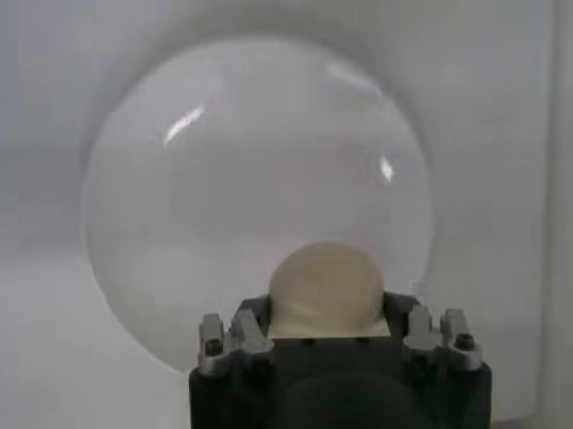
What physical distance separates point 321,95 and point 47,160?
0.247m

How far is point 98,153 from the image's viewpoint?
12.82 inches

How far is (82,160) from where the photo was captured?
0.348 metres

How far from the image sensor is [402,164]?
37.8 cm

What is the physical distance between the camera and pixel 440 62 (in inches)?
15.50

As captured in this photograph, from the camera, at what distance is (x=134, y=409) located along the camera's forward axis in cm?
36.5

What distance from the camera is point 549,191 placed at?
42.4 cm

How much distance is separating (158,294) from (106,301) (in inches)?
1.60

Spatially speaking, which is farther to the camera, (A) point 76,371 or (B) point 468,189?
(B) point 468,189

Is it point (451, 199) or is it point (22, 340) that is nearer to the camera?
point (22, 340)

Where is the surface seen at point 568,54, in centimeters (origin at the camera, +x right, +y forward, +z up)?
(32.1, 40.9, 18.2)

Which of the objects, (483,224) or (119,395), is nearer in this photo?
(119,395)

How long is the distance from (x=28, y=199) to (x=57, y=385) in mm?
165

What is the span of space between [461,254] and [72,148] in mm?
396

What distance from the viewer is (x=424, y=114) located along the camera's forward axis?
39.4cm

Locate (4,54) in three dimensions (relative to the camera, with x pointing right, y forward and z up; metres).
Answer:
(-0.231, 0.336, 0.131)

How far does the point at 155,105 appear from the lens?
0.335m

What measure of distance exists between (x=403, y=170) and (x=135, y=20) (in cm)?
28.0

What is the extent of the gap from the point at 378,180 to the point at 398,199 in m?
0.029

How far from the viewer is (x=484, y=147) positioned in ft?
1.334

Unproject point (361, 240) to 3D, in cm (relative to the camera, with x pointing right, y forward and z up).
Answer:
(7.7, 38.6, -2.7)
